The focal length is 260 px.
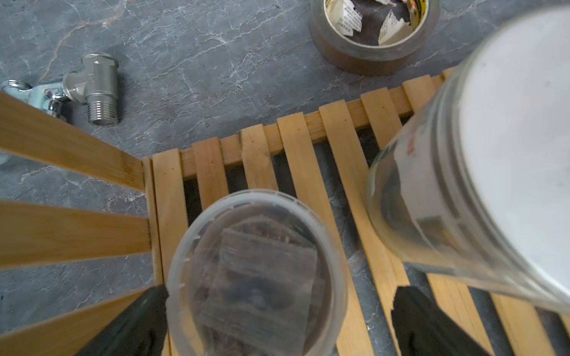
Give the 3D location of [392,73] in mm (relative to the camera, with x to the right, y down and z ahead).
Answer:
(86, -79, 204)

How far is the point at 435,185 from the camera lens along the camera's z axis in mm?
83

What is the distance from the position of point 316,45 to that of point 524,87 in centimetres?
16.4

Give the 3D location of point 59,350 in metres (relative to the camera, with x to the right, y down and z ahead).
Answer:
(-0.083, 0.059, 0.096)

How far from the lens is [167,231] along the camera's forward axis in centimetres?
17.0

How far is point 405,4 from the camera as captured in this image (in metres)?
0.207

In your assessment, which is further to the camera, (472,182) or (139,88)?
(139,88)

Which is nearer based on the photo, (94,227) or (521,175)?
(521,175)

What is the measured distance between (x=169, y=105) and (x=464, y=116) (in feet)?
0.671

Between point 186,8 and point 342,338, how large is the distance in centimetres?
27.5

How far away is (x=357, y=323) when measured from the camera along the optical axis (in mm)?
157

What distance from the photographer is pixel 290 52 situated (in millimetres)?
214

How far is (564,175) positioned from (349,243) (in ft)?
0.394

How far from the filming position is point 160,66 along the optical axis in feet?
0.707

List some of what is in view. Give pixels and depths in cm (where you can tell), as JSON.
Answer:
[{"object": "white-lidded jar", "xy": [542, 158], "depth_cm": 6.9}, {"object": "small clear jar", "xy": [256, 278]}, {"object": "shelf", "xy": [297, 158], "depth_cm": 17.8}]

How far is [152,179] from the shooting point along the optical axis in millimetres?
178

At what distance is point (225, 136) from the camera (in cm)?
20.2

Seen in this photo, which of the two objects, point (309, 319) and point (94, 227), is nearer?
point (309, 319)
